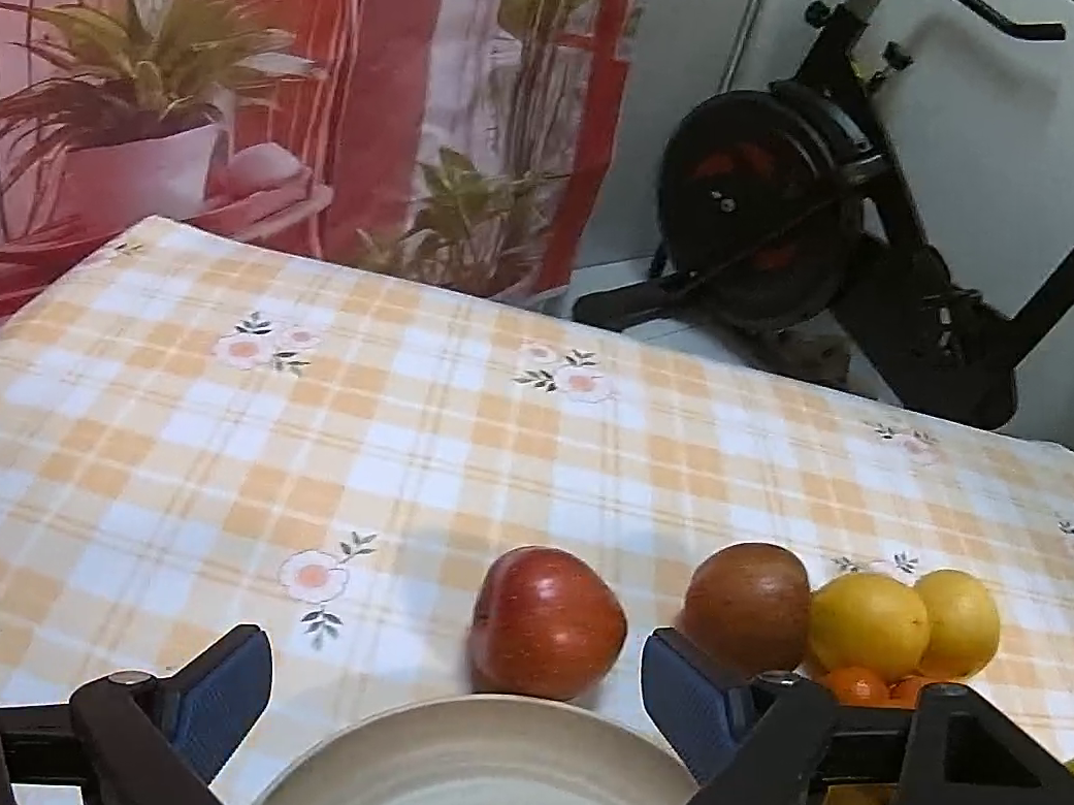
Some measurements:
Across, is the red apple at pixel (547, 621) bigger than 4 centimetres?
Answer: Yes.
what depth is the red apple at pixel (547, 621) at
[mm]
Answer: ~281 millimetres.
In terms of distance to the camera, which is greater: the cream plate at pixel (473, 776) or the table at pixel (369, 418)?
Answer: The table.
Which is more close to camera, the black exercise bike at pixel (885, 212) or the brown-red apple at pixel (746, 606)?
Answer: The brown-red apple.
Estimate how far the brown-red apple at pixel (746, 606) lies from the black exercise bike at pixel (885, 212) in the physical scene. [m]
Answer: ~1.155 metres.
